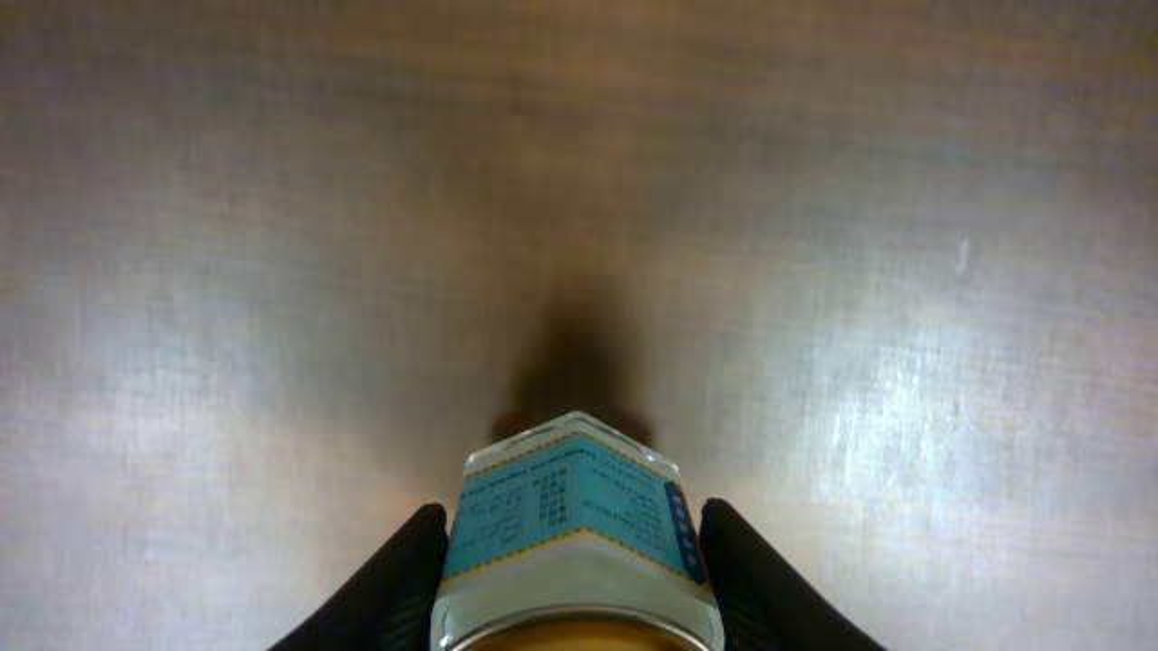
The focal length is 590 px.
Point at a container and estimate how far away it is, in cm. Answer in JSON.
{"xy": [572, 566], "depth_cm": 7.0}
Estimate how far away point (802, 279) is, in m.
0.097
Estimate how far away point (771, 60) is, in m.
0.081
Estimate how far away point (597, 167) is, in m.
0.087
